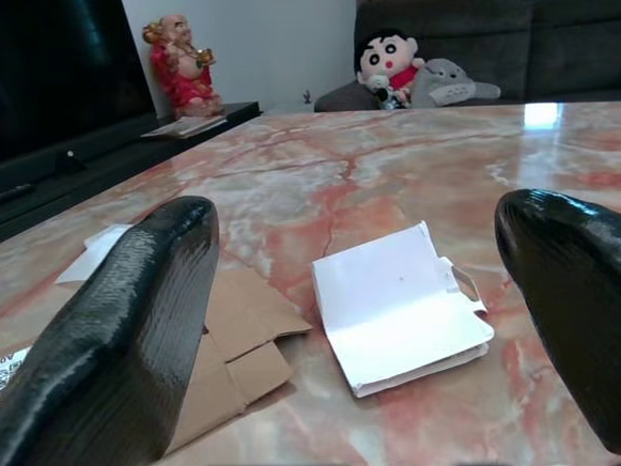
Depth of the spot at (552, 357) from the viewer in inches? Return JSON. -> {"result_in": 3.4}
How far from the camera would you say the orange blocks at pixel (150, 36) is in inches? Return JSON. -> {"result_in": null}
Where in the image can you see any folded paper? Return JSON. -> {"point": [398, 303]}
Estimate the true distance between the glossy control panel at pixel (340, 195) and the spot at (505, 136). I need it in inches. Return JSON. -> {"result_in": null}
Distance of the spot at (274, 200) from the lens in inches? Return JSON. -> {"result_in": 19.6}
